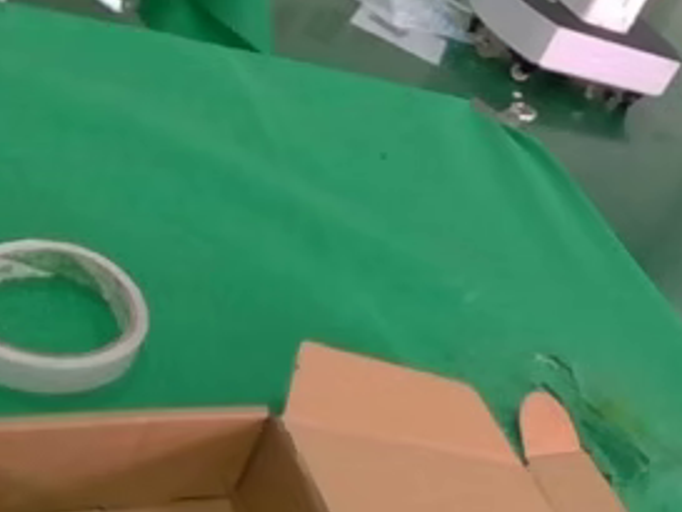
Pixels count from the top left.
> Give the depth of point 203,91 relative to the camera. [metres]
roughly 0.733 m
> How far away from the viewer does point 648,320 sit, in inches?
roughly 28.6 in
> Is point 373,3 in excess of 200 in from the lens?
no
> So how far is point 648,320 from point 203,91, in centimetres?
roughly 37.4 cm
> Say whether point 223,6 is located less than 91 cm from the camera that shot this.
no
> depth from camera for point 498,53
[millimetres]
roughly 3213 mm
